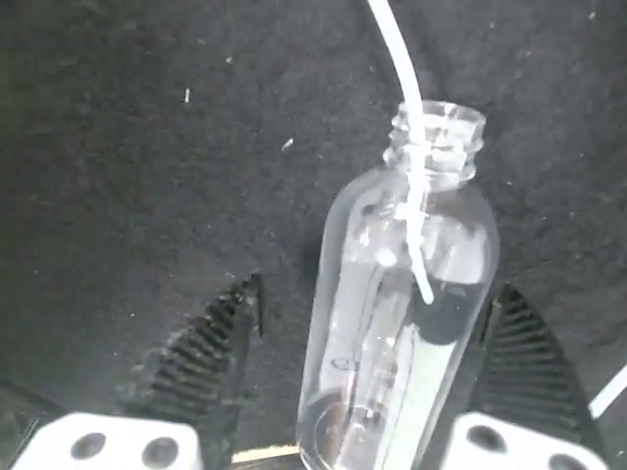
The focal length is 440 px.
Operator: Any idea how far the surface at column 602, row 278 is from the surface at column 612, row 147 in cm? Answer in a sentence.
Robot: It's about 4.1 cm.
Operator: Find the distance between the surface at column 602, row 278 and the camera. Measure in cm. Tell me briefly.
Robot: About 13.2 cm.
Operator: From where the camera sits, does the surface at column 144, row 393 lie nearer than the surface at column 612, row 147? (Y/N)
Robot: Y
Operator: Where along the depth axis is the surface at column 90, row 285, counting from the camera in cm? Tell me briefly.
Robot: Looks like 14.4 cm.
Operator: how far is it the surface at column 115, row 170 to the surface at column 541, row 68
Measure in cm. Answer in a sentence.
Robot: They're about 11.3 cm apart.
